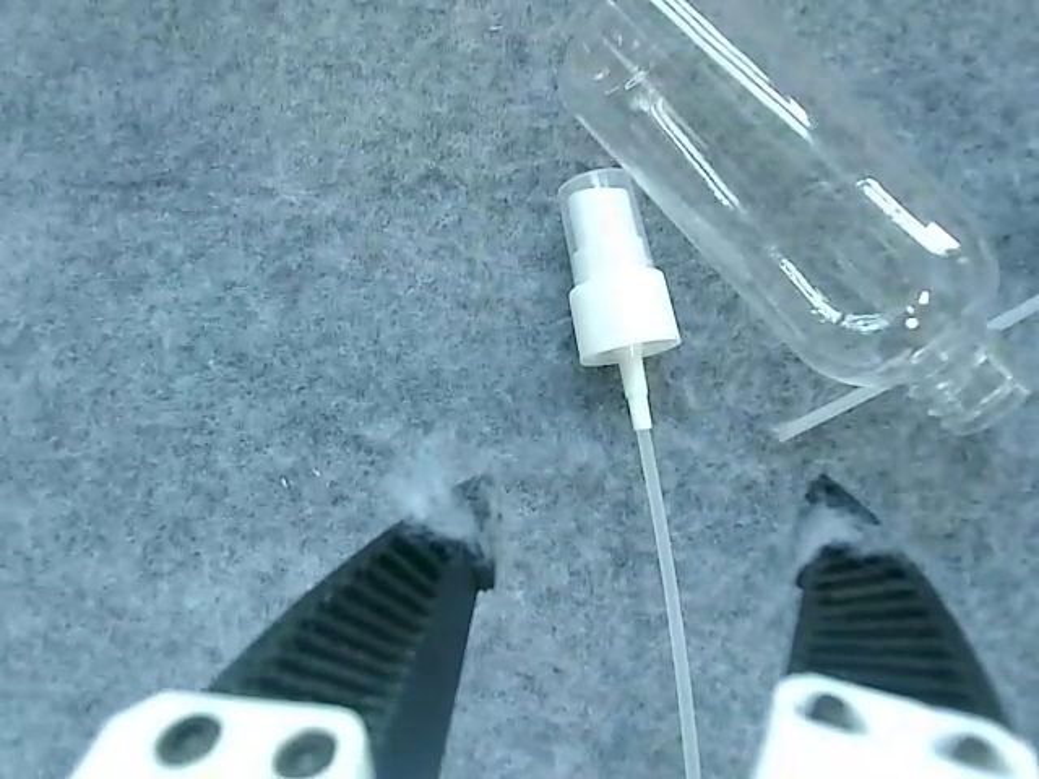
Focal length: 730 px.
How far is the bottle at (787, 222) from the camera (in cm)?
17.0
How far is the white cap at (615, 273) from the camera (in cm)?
16.6
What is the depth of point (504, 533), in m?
0.176
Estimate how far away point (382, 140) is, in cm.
19.1
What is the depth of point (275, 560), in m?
0.182
